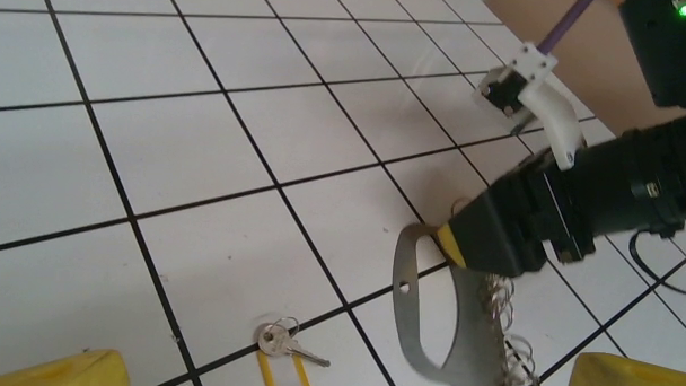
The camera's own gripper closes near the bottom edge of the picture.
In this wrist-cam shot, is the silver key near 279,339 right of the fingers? No.
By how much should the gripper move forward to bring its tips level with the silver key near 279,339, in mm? 124 mm.
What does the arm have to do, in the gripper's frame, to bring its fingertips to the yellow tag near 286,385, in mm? Left 32 mm, then down 118 mm, then forward 104 mm.
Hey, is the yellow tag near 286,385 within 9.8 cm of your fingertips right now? No.
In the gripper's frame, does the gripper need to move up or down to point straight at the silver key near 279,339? Down.
